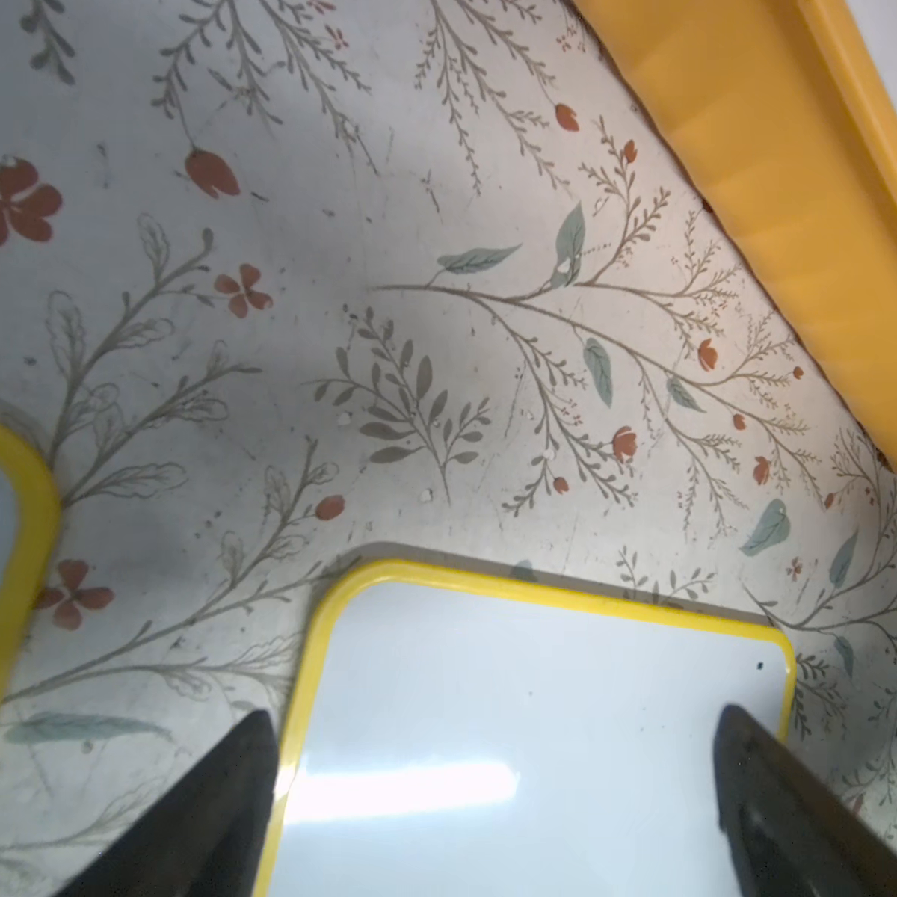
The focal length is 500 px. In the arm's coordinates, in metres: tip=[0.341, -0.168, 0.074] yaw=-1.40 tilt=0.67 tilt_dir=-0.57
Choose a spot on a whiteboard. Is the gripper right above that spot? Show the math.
Whiteboard: pixel (499, 752)
Going straight down, the gripper lands at: (397, 634)
Error right in the image ≈ 0.034 m
Error up in the image ≈ -0.041 m
Image right, in the arm's axes = (cos(yaw), sin(yaw)) = (cos(-1.40), sin(-1.40)) = (0.170, -0.985)
Image up, in the arm's axes = (-sin(yaw), cos(yaw)) = (0.985, 0.170)
Move = error right * image right + error up * image up = 0.034 * (0.170, -0.985) + (-0.041) * (0.985, 0.170) = (-0.035, -0.040) m
New position = tip + move = (0.341, -0.168) + (-0.035, -0.040) = (0.306, -0.208) m
Distance to move = sqrt((-0.035)^2 + (-0.040)^2) = 0.053 m
Lined up (within 0.02 m)? 0.053 >= 0.02, so no
